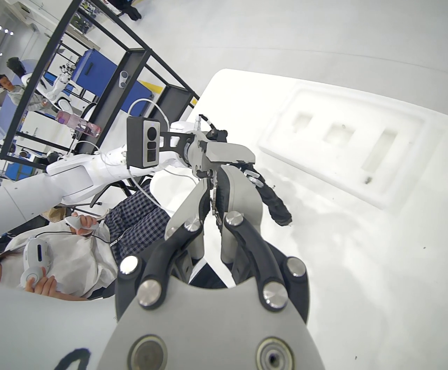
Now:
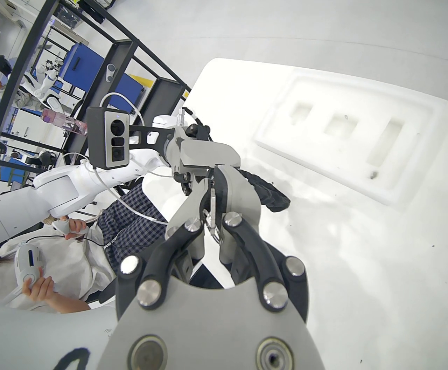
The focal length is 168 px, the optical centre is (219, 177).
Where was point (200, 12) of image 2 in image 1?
[209, 23]
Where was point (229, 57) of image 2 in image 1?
[236, 66]
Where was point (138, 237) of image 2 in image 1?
[143, 236]
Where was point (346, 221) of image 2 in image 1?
[342, 224]
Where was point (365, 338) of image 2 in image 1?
[360, 336]
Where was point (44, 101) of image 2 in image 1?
[55, 103]
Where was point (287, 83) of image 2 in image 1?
[290, 94]
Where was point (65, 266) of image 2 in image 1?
[72, 262]
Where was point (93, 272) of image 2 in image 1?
[99, 269]
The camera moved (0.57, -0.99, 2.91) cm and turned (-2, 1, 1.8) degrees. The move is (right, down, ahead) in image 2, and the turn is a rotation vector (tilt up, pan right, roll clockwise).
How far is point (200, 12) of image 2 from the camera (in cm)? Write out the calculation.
Same point in image 1: (209, 23)
Lens distortion: too large to triangulate
Depth ~ 201.2 cm
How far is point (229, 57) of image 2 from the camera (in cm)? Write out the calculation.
Same point in image 1: (236, 66)
Lens distortion: small
Without the rotation = (236, 66) rotated by (2, -1, -1.8) degrees = (230, 57)
Disparity in x = 230 - 229 = 1 px, too small to triangulate
Depth ~ 155.0 cm
